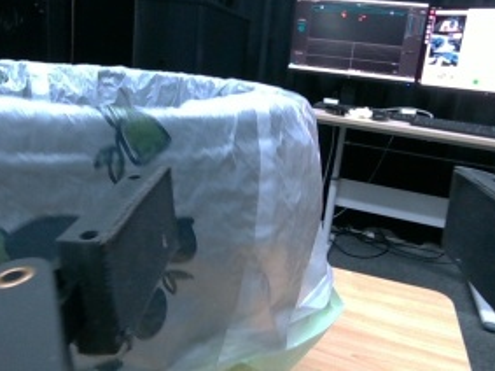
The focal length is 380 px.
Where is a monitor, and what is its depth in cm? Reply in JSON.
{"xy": [357, 35], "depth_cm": 175.3}
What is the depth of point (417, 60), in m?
1.699
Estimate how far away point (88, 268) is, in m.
0.063
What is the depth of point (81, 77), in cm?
31.2
